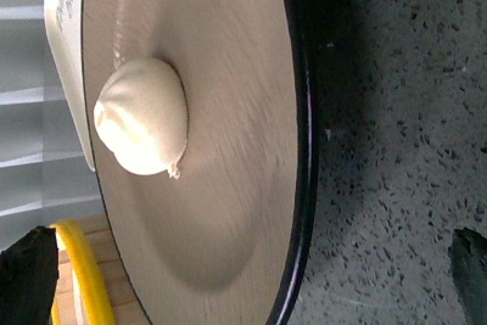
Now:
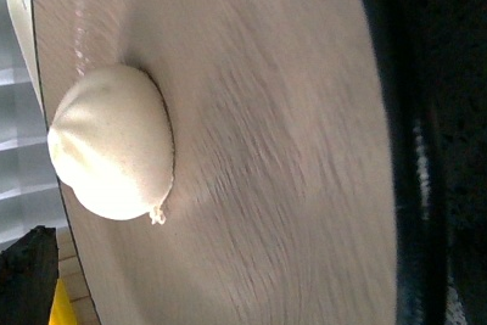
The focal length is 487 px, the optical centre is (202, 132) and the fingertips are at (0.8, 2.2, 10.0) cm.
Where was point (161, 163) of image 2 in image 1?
[178, 127]
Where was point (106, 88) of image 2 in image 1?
[141, 70]
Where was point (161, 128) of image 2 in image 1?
[179, 101]
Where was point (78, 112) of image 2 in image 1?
[119, 88]
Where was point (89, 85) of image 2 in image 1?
[127, 69]
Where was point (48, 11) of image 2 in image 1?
[94, 21]
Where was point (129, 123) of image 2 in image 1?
[156, 96]
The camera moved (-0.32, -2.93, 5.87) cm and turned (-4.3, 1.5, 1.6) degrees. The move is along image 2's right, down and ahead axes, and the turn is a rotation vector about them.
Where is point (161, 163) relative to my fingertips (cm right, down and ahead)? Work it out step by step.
Match in image 1: (178, 127)
Lens distortion: small
Corrected for the turn = (178, 127) rotated by (4.3, -1.5, -1.6) degrees = (164, 91)
Parallax in y = 91 − 163 = -72 px
Pixels from centre = 91 − 132 = -41 px
Depth = (focal length × move down − pixels from centre × move ahead) / parallax = (487 × (-2.93) − (-41) × 5.87) / (-72) = (-1426.91 − (-240.67)) / (-72) = -1186.24 / (-72) = 16.5 cm
Right of the camera = (x − centre x) × depth / focal length = (161 − 202) × 16.5 / 487 = -1.4 cm
Down from the camera = (y − centre y) × depth / focal length = (163 − 132) × 16.5 / 487 = 1.1 cm
Offset = (right, down, depth) − fingertips = (-1.4, 1.1, 16.5) − (0.8, 2.2, 10.0) = (-2.2, -1.1, 6.5) cm
Would the fingertips close on that exact spot? no
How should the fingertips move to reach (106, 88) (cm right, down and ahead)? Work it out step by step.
Match in image 1: (141, 70)
Lens distortion: small
Corrected for the turn = (141, 70) rotated by (4.3, -1.5, -1.6) degrees = (125, 34)
Parallax in y = 34 − 88 = -54 px
Pixels from centre = 34 − 132 = -98 px
Depth = (focal length × move down − pixels from centre × move ahead) / parallax = (487 × (-2.93) − (-98) × 5.87) / (-54) = (-1426.91 − (-575.26)) / (-54) = -851.65 / (-54) = 15.8 cm
Right of the camera = (x − centre x) × depth / focal length = (106 − 202) × 15.8 / 487 = -3.1 cm
Down from the camera = (y − centre y) × depth / focal length = (88 − 132) × 15.8 / 487 = -1.4 cm
Offset = (right, down, depth) − fingertips = (-3.1, -1.4, 15.8) − (0.8, 2.2, 10.0) = (-3.9, -3.6, 5.8) cm
Would the fingertips close on that exact spot? no
